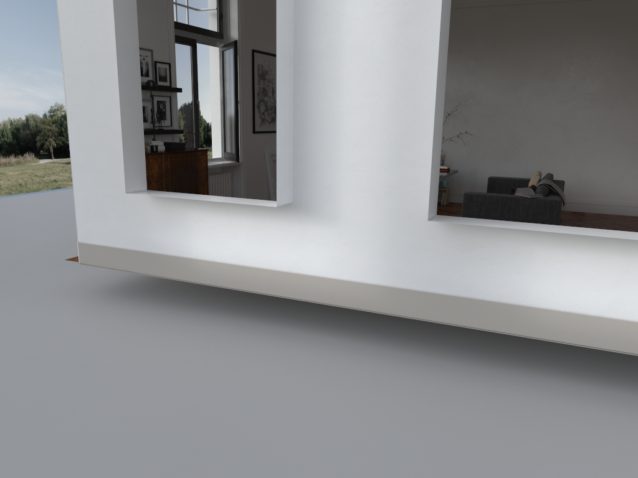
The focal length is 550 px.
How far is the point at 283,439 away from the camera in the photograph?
3546mm

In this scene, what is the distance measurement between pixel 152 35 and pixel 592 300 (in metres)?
5.74

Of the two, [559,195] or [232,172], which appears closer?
[559,195]

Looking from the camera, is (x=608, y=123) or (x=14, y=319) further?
(x=608, y=123)

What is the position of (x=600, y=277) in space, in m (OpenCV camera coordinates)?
(2.03, 0.19, 3.98)

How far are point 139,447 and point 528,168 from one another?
9.08m

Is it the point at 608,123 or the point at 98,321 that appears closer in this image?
the point at 98,321

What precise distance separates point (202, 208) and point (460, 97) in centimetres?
708

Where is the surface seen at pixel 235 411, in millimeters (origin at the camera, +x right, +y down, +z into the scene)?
(-583, 1127, 3871)

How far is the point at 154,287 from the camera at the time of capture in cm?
661

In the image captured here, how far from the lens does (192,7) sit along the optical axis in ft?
25.8

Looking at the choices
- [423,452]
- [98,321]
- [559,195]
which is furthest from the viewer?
[559,195]

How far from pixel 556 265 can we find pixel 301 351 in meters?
2.21

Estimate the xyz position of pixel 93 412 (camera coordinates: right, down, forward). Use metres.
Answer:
(-1.56, 1.12, 3.82)

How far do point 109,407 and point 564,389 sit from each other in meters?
3.40

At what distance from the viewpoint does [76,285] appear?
6.63 metres

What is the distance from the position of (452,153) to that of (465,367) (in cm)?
711

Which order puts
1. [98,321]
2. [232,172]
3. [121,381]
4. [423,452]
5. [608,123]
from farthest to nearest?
1. [608,123]
2. [232,172]
3. [98,321]
4. [121,381]
5. [423,452]

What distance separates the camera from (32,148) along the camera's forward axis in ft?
30.2

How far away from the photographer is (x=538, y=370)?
4.59 meters

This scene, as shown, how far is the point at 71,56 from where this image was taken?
5.57 meters

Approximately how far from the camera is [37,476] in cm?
315

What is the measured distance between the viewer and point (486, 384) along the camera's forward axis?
4337mm
